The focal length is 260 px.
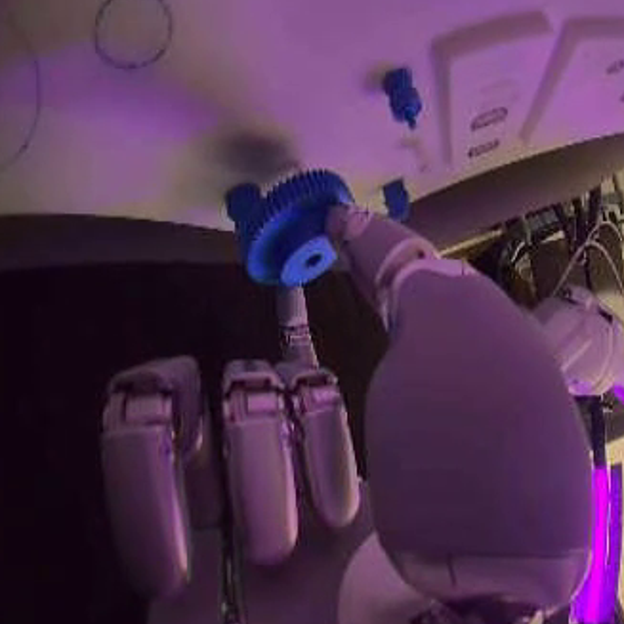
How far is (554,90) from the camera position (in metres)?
0.083

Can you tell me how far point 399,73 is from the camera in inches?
3.55

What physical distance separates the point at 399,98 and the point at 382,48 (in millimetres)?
20

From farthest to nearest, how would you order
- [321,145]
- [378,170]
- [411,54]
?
[378,170] > [321,145] > [411,54]

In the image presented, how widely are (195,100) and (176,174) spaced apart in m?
0.040

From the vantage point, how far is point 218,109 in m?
0.090

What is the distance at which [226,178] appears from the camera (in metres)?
0.134

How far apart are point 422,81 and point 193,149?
0.107 meters

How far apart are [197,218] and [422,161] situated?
0.529ft

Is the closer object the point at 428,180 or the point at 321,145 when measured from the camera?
the point at 321,145

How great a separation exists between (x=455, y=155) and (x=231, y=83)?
0.154 metres

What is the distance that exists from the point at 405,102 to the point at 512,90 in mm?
68

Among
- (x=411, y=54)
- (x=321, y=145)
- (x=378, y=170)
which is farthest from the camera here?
(x=378, y=170)

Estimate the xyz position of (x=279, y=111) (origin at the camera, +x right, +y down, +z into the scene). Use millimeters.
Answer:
(-17, -70, 102)

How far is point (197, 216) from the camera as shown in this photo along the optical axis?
0.157 metres

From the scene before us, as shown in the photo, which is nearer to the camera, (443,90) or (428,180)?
(443,90)

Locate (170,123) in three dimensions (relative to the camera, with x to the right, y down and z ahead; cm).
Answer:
(-5.8, -5.9, 8.6)

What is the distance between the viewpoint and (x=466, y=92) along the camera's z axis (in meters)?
0.094

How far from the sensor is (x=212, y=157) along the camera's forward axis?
11.4 centimetres

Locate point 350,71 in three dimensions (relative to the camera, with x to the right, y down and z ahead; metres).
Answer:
(0.012, -0.079, 0.088)

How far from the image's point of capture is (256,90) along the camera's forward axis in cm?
8.8

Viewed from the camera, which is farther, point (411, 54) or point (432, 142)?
point (432, 142)

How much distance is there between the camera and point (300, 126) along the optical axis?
0.376ft
